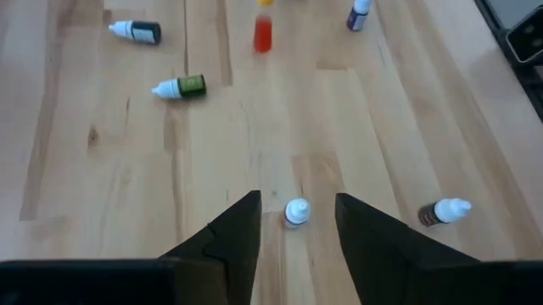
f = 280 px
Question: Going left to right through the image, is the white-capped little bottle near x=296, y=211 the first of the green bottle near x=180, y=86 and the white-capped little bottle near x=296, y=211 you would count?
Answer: No

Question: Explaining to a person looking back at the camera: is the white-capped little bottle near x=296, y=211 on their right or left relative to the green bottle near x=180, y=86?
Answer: Left

